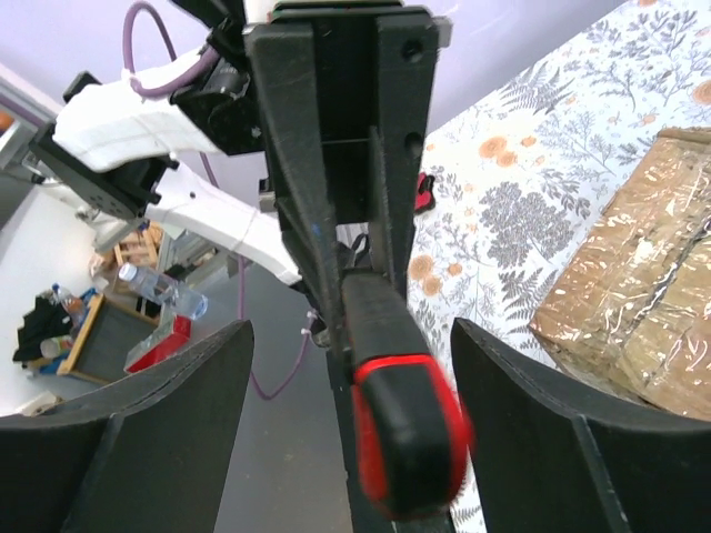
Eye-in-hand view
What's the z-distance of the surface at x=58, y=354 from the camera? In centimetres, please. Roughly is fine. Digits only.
206
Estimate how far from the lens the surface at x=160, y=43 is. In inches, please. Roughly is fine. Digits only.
25
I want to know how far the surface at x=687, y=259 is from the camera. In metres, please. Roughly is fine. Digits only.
0.24
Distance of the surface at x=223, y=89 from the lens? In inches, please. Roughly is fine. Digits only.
11
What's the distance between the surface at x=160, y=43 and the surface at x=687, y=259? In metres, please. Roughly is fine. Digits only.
0.70
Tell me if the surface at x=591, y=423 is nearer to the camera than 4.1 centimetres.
No.
